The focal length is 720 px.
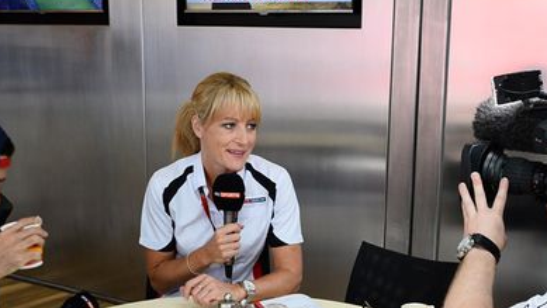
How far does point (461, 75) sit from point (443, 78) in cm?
9

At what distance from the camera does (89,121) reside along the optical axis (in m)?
4.60

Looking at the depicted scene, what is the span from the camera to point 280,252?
2.48 m

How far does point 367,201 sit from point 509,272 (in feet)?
2.57

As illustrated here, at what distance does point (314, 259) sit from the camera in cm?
380

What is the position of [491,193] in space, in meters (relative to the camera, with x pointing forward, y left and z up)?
(1.72, -0.54, -0.10)

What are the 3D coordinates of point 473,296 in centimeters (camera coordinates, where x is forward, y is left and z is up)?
(143, -41, -29)

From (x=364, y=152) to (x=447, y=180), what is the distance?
17.8 inches

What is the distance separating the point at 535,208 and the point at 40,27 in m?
3.28

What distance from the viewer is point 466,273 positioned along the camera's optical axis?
4.84 feet

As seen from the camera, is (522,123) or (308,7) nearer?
(522,123)

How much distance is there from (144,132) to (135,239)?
0.67 m

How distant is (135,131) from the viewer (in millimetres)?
4390

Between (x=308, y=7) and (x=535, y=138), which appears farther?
(x=308, y=7)

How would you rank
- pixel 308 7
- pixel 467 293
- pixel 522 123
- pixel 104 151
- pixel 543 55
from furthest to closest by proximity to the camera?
pixel 104 151, pixel 308 7, pixel 543 55, pixel 522 123, pixel 467 293

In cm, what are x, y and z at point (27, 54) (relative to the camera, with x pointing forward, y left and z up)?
(485, 157, 64)

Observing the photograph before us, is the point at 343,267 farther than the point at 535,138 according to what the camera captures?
Yes

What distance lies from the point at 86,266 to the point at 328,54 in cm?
221

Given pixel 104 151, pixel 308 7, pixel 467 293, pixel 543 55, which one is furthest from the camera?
pixel 104 151

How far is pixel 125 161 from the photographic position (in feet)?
14.6

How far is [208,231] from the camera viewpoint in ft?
8.19

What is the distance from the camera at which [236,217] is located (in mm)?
2234

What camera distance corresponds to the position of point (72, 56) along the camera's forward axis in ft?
15.2
